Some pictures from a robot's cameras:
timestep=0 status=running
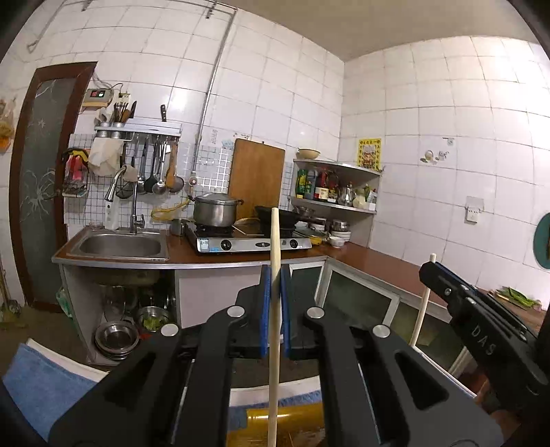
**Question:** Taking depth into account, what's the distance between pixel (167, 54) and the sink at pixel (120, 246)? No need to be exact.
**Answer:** Roughly 1.3m.

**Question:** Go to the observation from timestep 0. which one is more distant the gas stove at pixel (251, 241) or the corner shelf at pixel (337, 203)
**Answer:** The corner shelf is the more distant one.

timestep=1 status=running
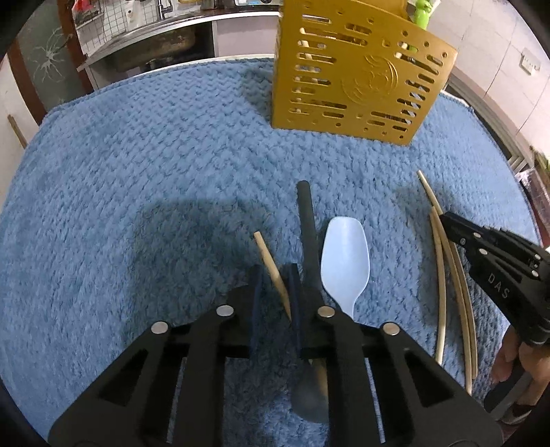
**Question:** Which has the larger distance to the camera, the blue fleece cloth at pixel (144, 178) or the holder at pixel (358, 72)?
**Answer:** The blue fleece cloth, I'd say.

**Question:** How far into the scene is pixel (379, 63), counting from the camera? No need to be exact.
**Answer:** 0.1m or so.

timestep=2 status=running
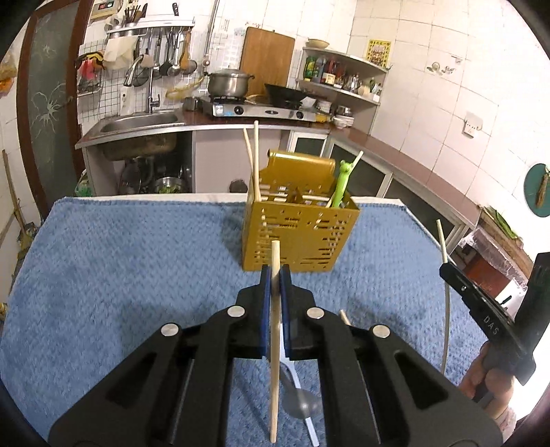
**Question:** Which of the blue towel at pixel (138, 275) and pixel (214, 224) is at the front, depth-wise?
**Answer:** the blue towel at pixel (138, 275)

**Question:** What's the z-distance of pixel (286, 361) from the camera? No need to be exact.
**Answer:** Around 0.2m.

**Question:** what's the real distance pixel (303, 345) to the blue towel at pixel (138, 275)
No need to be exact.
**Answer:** roughly 0.3m

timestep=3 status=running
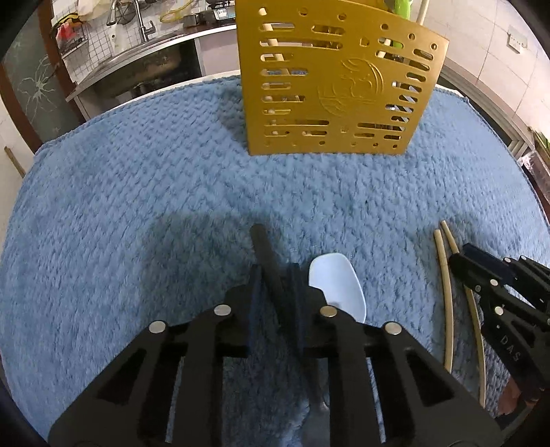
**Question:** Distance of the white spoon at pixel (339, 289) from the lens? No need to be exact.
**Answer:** Roughly 0.1m.

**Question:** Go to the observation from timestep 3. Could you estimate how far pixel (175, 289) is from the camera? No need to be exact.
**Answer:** About 0.1m from the camera.

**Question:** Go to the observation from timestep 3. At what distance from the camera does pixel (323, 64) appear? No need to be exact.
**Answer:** Close to 0.1m.

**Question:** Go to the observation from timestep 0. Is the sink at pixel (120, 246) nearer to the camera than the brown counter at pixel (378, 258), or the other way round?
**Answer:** It's the sink.

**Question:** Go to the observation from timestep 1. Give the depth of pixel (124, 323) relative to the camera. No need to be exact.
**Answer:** Approximately 0.1m.

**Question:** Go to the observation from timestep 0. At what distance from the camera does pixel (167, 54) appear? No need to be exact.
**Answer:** 1.0m from the camera.

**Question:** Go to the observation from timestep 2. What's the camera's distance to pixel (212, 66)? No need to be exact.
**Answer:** About 1.2m.

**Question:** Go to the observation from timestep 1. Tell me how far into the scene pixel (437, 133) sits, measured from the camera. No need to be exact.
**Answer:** Somewhere near 0.2m.

